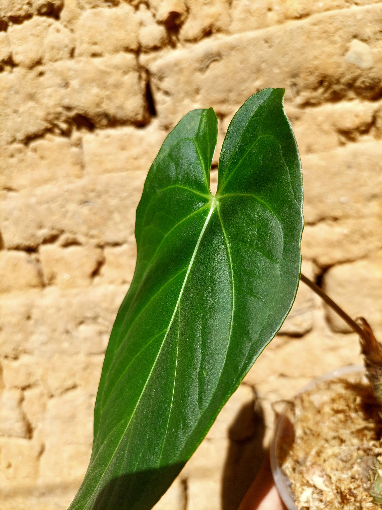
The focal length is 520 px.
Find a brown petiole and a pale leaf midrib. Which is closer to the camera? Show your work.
Brown petiole: at (336, 308), depth ≈ 25.3 cm
Pale leaf midrib: at (161, 347), depth ≈ 21.9 cm
Comparison: 21.9 < 25.3
Answer: pale leaf midrib
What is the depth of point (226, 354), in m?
0.190
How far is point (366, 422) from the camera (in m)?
0.287
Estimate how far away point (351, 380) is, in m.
0.324
